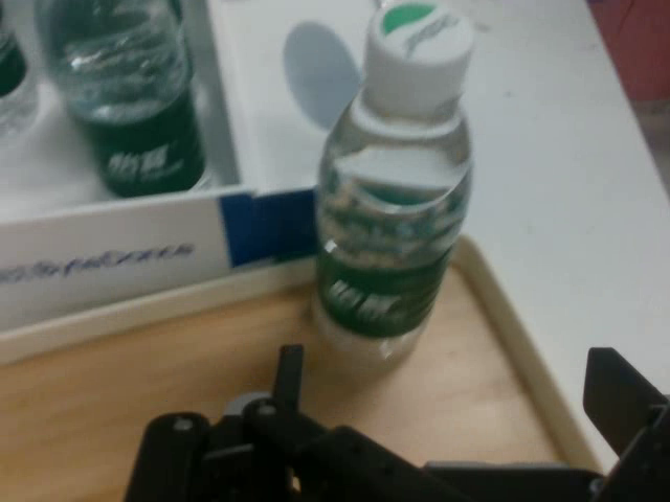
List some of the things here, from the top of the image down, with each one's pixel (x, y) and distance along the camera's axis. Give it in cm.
clear plastic water bottle: [121, 70], 27.2 cm
clear plastic water bottle: [18, 89], 38.6 cm
clear plastic water bottle: [394, 184], 21.7 cm
white cardboard box: [68, 245], 30.2 cm
wooden tray: [72, 420], 31.0 cm

